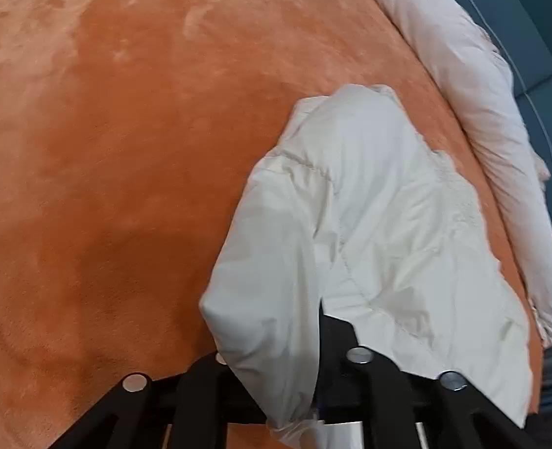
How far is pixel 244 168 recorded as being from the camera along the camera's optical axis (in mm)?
208

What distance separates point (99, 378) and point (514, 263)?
1.12m

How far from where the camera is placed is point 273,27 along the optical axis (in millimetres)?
293

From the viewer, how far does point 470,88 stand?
26.92 inches

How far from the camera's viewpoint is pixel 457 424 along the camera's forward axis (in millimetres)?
48

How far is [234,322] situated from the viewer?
0.07m

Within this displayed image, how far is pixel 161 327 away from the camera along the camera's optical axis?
0.462ft

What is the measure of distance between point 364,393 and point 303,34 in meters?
0.39

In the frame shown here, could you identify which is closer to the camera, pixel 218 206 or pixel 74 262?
pixel 74 262

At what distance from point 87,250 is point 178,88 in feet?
0.42

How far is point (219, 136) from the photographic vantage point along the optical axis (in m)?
0.20

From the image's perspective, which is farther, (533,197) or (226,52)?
(533,197)

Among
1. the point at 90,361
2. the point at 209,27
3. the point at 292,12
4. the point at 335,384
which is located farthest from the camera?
the point at 292,12

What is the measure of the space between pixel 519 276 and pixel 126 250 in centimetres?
118.6

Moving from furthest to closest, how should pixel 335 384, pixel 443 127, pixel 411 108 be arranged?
pixel 443 127, pixel 411 108, pixel 335 384

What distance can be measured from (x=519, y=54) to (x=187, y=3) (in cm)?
182.0

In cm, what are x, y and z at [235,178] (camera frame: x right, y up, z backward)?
(-2.8, 3.1, -20.1)

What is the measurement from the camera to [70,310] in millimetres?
115

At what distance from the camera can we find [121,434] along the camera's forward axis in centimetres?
4.9

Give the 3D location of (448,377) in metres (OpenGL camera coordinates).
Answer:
(0.047, -0.043, -0.066)

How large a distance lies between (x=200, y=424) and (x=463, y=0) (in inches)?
75.47

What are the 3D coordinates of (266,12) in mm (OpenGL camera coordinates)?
(-16, 253, -296)

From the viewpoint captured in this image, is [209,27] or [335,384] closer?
[335,384]
